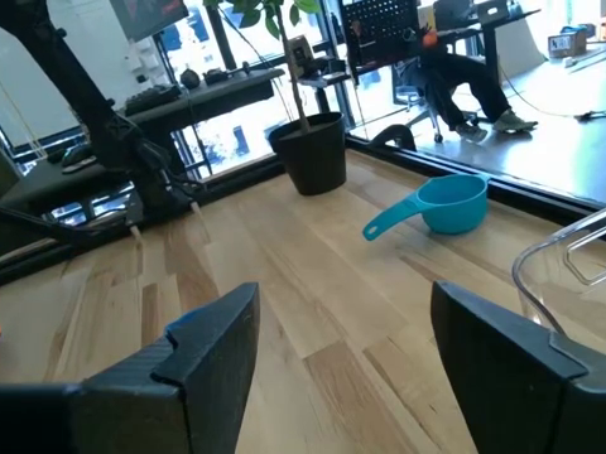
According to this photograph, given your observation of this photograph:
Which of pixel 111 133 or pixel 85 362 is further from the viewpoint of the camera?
pixel 111 133

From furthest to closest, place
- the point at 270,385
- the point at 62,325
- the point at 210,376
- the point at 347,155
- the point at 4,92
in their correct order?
the point at 4,92
the point at 347,155
the point at 62,325
the point at 270,385
the point at 210,376

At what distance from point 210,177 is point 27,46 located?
1.148ft

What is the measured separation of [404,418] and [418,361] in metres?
0.047

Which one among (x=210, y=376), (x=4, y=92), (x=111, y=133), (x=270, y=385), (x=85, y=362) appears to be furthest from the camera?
(x=4, y=92)

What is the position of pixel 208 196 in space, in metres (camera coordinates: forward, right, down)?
(0.746, -0.170, -0.056)

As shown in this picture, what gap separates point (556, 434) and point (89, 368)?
43.4 cm

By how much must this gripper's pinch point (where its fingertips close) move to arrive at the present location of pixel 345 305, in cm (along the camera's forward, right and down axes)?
(26.4, 2.6, 5.3)

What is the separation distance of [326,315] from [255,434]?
122 millimetres

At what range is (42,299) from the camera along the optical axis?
577 mm

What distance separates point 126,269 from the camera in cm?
59.1

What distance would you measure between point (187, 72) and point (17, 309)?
0.911 meters

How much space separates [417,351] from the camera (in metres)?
0.300

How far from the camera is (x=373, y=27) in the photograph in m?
2.207

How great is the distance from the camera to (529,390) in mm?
66

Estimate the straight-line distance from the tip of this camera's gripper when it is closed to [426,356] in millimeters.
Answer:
214

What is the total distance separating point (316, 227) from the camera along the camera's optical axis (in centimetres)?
53.0

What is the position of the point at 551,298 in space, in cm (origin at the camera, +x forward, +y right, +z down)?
(30.7, 19.0, 5.5)

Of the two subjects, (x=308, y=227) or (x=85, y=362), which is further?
(x=308, y=227)

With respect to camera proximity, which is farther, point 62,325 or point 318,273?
point 62,325

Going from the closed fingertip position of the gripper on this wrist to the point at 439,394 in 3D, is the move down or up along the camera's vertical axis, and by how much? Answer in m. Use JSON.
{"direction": "down", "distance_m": 0.090}

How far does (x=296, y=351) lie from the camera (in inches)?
13.33

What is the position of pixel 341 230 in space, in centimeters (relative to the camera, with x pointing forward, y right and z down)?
(50.7, 4.8, 0.4)

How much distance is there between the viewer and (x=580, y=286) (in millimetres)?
308

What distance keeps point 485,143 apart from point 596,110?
2.287 ft

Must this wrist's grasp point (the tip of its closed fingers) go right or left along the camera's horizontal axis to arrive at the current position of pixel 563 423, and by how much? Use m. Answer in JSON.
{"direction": "right", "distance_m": 0.025}

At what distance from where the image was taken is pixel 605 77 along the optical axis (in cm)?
309.2
